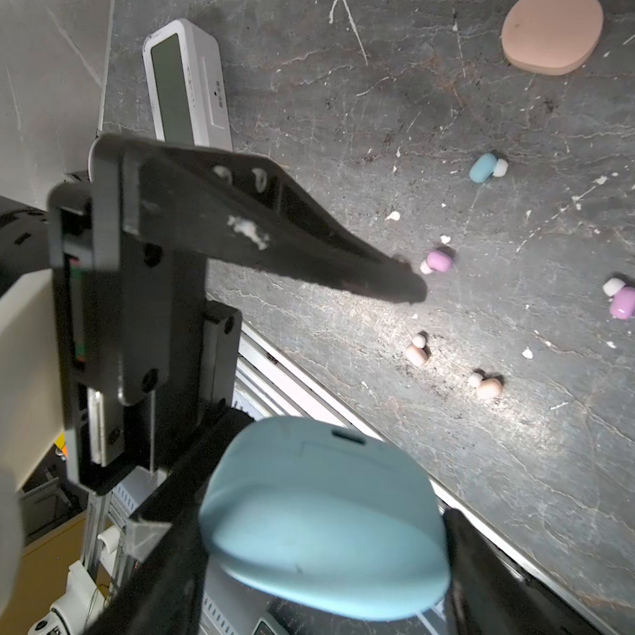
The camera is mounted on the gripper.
**Question:** how big is the light blue charging case lengthwise
**Answer:** about 5.4 centimeters

**Question:** If I'm looking through this camera, how far away is the light blue charging case?
**Answer:** about 7.9 centimeters

